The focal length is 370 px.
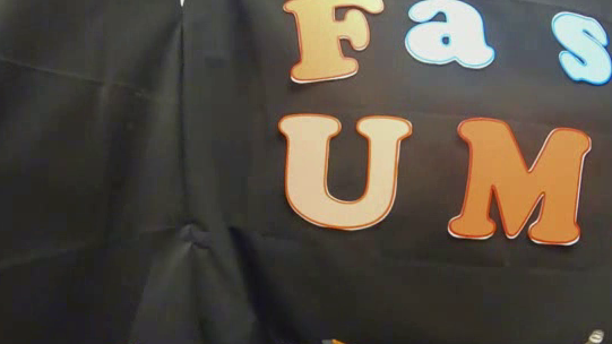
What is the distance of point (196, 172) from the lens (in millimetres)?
924

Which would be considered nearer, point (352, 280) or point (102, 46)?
point (102, 46)

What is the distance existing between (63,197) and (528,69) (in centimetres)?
105.1

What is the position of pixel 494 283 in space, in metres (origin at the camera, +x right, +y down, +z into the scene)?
(0.450, 0.275, 0.720)

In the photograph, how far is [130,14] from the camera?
0.72m

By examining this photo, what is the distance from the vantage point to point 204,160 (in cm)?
93.2

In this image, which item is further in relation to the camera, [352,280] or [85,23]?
[352,280]

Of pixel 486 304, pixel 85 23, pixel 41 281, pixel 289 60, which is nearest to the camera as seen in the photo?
pixel 41 281

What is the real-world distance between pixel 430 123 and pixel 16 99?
2.743 feet

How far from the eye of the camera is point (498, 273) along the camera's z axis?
0.72 m

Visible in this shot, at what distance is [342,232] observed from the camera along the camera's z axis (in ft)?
2.78

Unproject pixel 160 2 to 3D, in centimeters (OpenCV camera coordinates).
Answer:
(-36.7, -53.1, 82.4)

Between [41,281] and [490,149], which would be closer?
[41,281]

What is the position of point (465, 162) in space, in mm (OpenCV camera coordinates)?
(363, -28, 763)

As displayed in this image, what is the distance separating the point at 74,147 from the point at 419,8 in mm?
875

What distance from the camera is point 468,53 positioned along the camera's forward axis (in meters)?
0.77

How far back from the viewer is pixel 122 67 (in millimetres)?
703

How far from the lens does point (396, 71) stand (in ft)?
2.70

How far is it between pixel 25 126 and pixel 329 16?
0.77 meters

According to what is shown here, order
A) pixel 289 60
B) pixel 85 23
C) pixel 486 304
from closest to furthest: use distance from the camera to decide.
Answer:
pixel 85 23 → pixel 486 304 → pixel 289 60

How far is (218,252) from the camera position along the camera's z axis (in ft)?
3.08

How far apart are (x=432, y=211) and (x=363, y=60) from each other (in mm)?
432

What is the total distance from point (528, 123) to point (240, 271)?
86.5 centimetres
